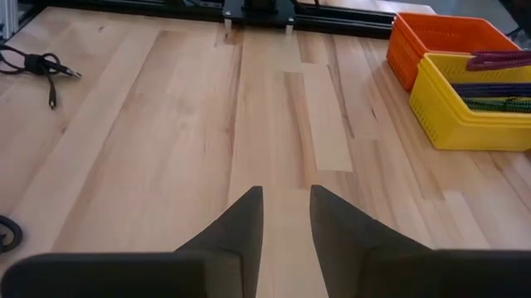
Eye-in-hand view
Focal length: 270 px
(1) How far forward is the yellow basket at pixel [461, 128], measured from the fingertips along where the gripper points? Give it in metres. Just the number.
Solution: 0.183
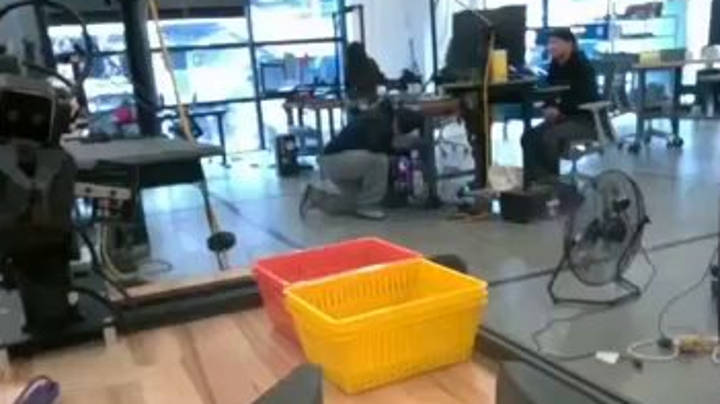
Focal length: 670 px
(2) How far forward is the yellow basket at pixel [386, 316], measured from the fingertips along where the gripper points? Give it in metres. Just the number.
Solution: 0.394
